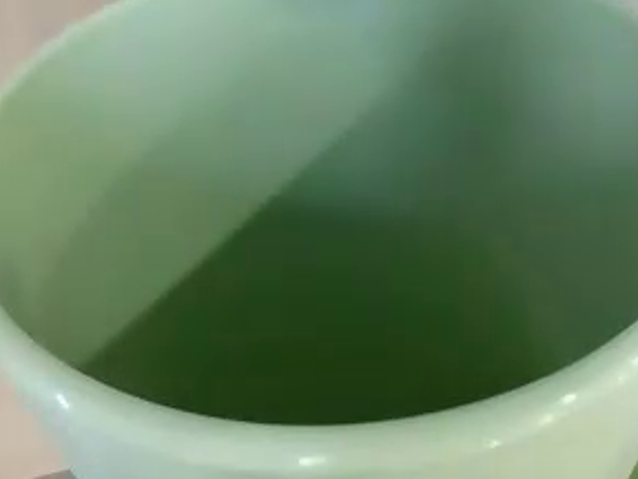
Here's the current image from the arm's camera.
What's the distance to the spot at pixel (322, 382) from the camera position? Use metres. Answer: 0.168
How far from the camera would you say the spot at pixel (111, 92) is? Use metres. Answer: 0.119
Please estimate how far the spot at pixel (111, 92) lies from the spot at pixel (322, 382). Use metres. Answer: 0.078
The spot at pixel (552, 49) vs the spot at pixel (220, 191): is the first one farther from the camera? Answer: No.
